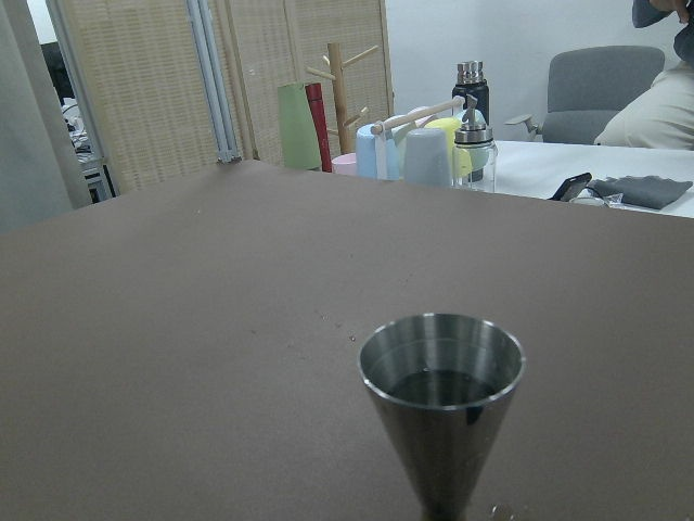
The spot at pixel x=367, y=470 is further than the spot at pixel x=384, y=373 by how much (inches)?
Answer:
About 3.7 inches.
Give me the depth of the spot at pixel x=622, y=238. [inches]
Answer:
About 18.4 inches.
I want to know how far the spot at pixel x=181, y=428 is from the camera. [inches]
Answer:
About 11.9 inches.
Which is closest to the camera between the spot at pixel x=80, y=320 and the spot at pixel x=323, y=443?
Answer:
The spot at pixel x=323, y=443.
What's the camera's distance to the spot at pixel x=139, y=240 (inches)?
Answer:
About 24.5 inches.
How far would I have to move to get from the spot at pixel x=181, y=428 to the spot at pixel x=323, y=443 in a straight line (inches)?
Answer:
About 3.5 inches.
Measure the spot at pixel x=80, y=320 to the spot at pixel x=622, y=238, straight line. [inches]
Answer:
About 19.5 inches.
